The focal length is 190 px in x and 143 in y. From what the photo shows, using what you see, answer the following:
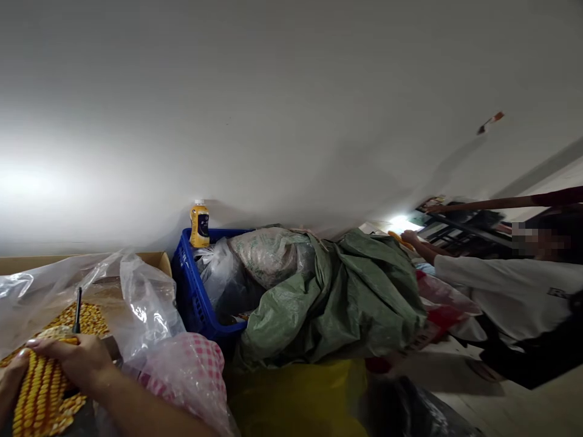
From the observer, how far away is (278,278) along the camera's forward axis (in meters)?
0.59

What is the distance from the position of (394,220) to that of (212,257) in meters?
1.56

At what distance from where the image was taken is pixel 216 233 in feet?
2.51

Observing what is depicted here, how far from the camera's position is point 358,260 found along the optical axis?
0.57 metres

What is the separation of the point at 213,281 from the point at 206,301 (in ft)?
0.34

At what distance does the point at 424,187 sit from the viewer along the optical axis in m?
1.77

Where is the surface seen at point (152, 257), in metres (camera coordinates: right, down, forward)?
(-0.504, 0.193, 0.597)

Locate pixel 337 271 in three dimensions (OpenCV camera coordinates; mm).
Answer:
(120, 199, 585)

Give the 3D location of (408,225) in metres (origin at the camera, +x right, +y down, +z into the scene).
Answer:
(0.905, 0.080, 1.837)

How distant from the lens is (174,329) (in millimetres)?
264

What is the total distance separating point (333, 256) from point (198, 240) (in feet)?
1.45

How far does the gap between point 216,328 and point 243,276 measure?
0.811 ft

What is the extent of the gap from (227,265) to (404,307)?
1.504 ft

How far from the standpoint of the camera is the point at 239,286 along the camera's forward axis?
0.60 metres

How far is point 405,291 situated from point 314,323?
242 millimetres

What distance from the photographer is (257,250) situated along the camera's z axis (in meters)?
0.62

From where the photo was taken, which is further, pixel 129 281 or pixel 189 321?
pixel 189 321

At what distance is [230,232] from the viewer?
81.3 centimetres

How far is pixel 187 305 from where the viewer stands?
51.8cm
